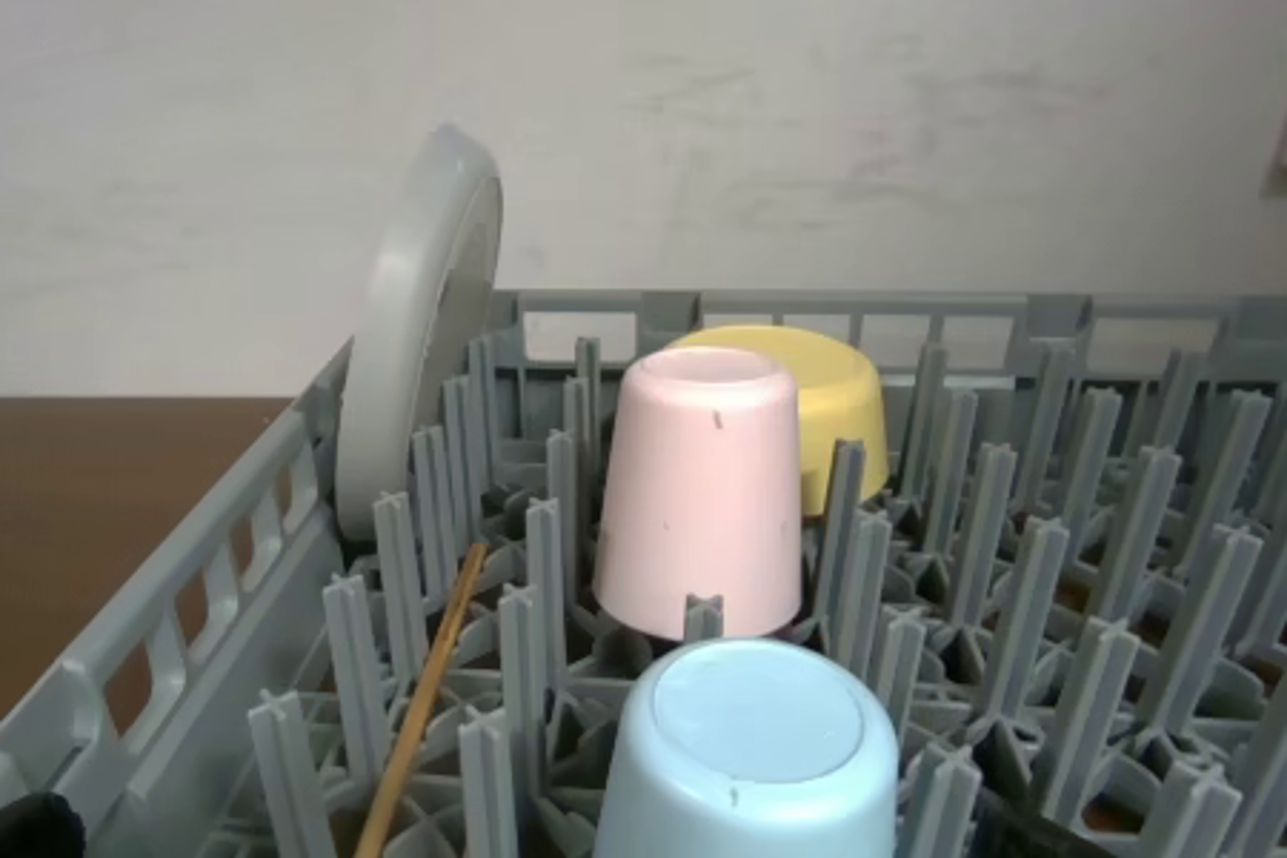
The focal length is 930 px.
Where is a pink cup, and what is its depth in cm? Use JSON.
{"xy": [702, 496], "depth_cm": 29.6}
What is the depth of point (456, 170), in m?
0.34
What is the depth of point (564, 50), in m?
0.52
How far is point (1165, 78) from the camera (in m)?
0.49
